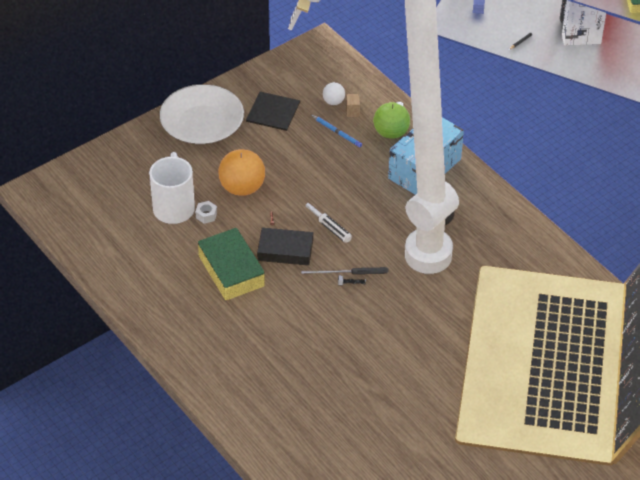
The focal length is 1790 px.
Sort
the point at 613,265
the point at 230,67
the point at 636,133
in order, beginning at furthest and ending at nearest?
the point at 636,133 > the point at 613,265 > the point at 230,67

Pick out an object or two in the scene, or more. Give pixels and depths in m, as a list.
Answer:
- plate (201,114): 3.169 m
- box (285,246): 2.937 m

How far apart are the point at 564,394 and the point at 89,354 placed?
1.369 meters

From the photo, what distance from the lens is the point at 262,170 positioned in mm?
3013

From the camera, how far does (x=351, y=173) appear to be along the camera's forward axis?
3.080 metres

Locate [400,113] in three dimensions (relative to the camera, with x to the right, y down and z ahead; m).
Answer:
(0.140, -0.219, 3.100)

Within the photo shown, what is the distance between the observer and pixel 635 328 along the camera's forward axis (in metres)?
2.771

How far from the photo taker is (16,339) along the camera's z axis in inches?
144.48

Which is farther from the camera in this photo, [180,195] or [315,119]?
[315,119]

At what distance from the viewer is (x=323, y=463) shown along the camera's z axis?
268.0 cm

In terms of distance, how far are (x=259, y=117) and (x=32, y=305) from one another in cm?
75.6

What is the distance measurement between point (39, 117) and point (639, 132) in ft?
5.264

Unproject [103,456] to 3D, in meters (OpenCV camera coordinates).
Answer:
(-0.441, 0.441, 3.637)

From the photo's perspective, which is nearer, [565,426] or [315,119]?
[565,426]

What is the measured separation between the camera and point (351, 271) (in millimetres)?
2922

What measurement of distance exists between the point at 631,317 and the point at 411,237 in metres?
0.384

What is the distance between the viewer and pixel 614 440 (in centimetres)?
269.0

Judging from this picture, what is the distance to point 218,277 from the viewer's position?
2877 mm
